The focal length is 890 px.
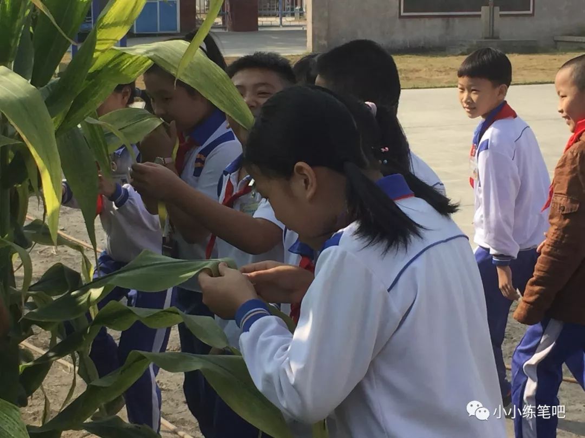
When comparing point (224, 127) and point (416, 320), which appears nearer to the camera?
point (416, 320)

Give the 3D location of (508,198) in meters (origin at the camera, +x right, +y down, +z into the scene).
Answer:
(0.80, -0.08, 3.29)

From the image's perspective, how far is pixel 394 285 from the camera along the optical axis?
4.75 ft

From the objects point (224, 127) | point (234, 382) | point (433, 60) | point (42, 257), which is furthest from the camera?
point (433, 60)

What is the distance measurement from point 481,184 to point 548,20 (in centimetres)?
2031

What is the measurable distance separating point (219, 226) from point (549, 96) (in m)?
11.2

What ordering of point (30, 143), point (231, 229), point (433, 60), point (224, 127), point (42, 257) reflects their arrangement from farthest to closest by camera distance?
point (433, 60)
point (42, 257)
point (224, 127)
point (231, 229)
point (30, 143)

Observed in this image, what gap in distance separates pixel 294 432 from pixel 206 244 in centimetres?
100

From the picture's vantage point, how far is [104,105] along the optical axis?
309 centimetres

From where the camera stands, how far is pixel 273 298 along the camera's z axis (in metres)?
1.89

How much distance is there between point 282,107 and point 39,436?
847 millimetres

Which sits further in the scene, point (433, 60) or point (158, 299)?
point (433, 60)

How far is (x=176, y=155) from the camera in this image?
266 centimetres

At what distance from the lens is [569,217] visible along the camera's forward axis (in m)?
2.64

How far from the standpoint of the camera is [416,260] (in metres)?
1.47

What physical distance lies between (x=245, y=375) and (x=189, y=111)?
3.63ft

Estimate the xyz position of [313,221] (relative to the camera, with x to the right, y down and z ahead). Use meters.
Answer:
(0.04, 0.01, 1.58)

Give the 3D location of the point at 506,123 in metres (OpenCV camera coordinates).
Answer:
(0.82, -0.37, 3.38)

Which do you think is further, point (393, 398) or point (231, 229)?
point (231, 229)

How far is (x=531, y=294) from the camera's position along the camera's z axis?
108 inches

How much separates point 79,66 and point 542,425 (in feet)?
6.36

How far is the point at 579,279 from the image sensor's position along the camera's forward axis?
8.86ft

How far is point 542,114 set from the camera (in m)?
10.9
